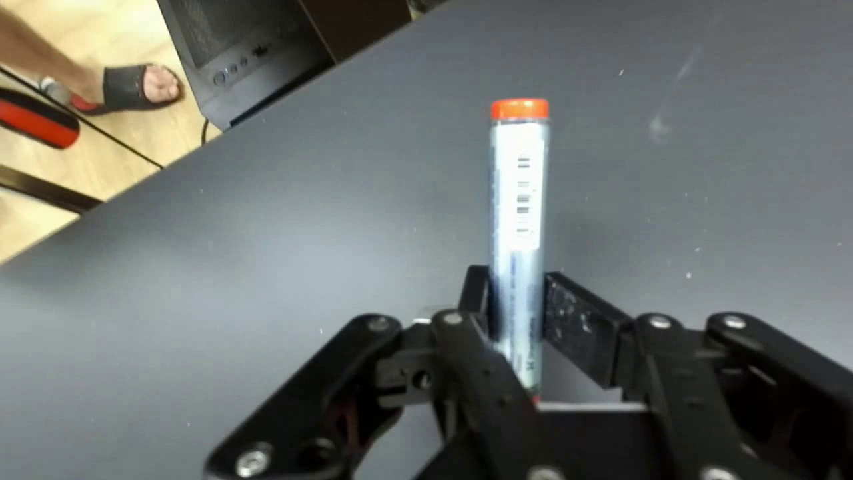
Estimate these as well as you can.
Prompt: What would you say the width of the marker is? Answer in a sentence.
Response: I'd estimate 1.6 centimetres.

